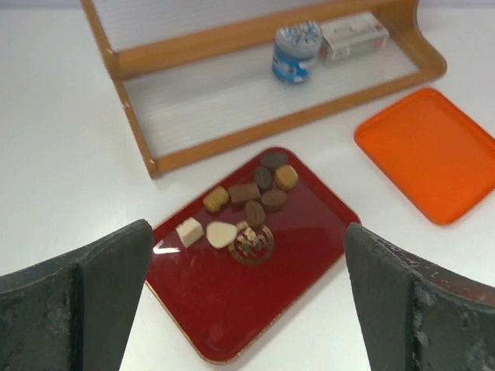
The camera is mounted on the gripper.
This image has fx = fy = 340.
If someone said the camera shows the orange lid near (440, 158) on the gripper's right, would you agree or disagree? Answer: agree
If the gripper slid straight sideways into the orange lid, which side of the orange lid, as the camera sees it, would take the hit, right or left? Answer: left
